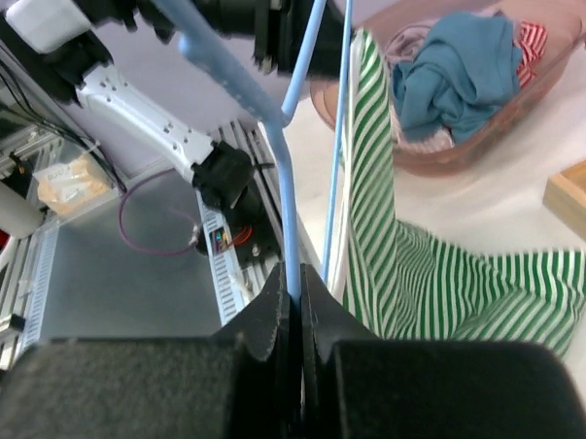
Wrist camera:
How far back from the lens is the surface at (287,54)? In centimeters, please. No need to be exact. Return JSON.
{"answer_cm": 30}
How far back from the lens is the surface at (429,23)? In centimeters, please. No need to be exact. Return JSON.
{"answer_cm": 60}
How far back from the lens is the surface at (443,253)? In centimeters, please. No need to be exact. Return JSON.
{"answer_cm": 47}
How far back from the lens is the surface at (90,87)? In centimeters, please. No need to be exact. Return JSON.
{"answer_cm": 49}
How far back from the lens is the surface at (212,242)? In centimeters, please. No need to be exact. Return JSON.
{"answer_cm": 66}
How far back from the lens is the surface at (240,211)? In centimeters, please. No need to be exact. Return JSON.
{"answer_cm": 60}
